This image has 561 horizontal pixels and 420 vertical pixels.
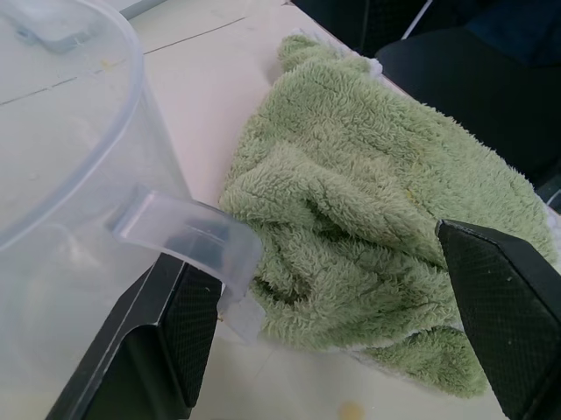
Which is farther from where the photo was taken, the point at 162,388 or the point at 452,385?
the point at 452,385

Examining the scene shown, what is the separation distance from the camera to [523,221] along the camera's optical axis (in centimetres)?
13.6

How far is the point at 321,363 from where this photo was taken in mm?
127

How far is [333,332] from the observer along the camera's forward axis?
11.7 centimetres

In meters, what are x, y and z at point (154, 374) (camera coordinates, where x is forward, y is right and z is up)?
(0.060, -0.021, -0.029)

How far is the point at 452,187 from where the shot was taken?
128 mm

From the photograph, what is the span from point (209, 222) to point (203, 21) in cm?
23.7

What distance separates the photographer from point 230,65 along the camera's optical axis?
0.757ft

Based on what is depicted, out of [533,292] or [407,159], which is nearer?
[533,292]

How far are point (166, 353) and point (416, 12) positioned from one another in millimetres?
996

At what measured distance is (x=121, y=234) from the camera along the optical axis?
0.079m

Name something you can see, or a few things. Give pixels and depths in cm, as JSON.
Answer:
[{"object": "green cloth", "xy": [377, 246], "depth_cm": 11.6}]

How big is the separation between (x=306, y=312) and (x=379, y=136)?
0.075 metres

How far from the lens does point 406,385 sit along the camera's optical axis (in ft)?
0.409

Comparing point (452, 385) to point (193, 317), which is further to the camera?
point (452, 385)

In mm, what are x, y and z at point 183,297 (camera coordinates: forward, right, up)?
(65, -17, -17)

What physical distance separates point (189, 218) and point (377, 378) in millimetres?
94

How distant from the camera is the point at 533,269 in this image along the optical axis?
0.214ft
